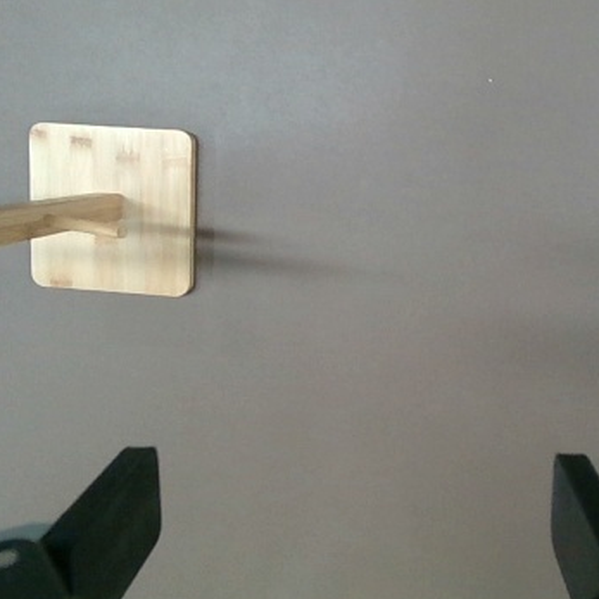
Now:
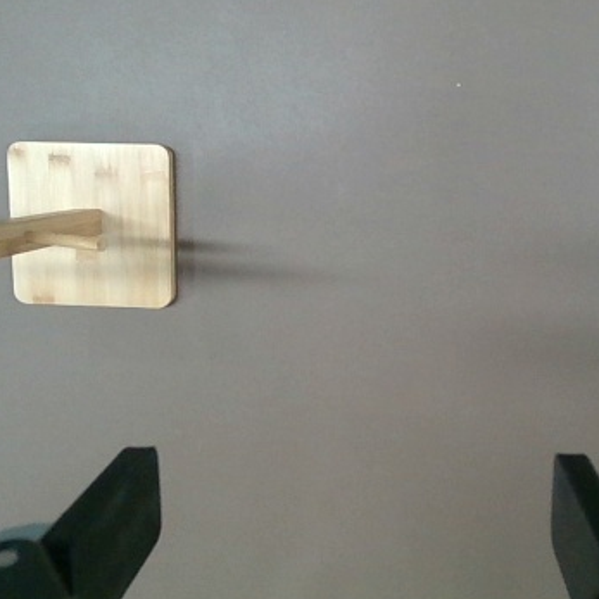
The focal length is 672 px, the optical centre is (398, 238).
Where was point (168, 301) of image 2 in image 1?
[185, 289]
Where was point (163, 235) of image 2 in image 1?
[182, 223]
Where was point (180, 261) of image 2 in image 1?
[199, 249]
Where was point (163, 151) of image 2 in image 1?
[185, 137]
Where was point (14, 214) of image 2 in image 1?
[34, 197]
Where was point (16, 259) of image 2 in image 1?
[34, 243]
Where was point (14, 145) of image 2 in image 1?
[36, 126]
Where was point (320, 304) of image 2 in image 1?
[339, 300]
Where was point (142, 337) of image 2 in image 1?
[158, 326]
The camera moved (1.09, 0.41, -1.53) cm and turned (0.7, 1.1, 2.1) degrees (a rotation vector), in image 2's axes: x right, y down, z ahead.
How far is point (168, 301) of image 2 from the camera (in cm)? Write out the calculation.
Same point in image 1: (185, 289)
Lens distortion: small
With the camera's turn undone = (185, 289) rotated by (-0.7, -1.1, -2.1) degrees = (173, 306)
Parallax in x = 173 - 168 = 5 px, too small to triangulate
Depth: about 65.8 cm
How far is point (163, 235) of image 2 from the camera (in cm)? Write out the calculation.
Same point in image 1: (182, 223)
Lens distortion: small
With the camera's turn undone = (182, 223) rotated by (-0.7, -1.1, -2.1) degrees = (167, 239)
Parallax in x = 167 - 163 = 4 px, too small to triangulate
Depth: about 65.1 cm
